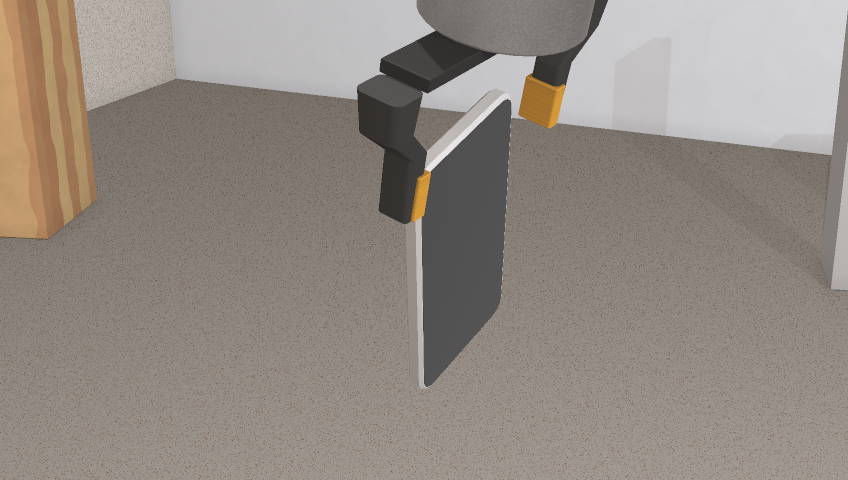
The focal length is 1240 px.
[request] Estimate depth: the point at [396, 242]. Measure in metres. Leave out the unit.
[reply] 2.64
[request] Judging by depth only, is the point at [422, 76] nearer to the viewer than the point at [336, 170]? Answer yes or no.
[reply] Yes
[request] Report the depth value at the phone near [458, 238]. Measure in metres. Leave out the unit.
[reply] 0.53
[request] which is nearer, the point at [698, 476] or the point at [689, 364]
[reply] point at [698, 476]
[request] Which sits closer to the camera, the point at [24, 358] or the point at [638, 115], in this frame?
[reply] point at [24, 358]
